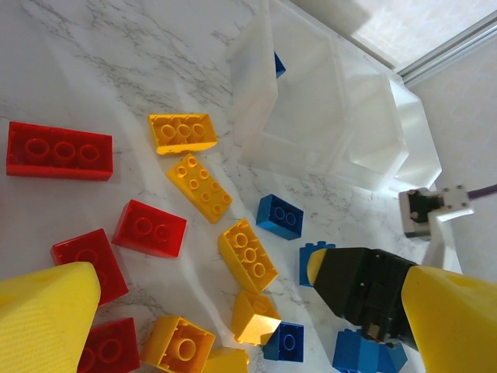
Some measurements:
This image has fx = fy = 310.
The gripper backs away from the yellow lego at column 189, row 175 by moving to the right.
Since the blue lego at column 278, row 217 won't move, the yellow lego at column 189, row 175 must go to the right in the image to meet it.
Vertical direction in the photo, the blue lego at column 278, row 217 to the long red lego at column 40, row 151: up.
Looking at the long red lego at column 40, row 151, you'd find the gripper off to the right in this shot.
